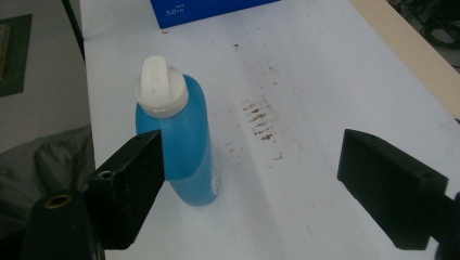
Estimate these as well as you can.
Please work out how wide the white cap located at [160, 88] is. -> About 0.033 m
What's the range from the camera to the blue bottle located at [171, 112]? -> About 0.149 m
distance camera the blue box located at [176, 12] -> About 0.410 m
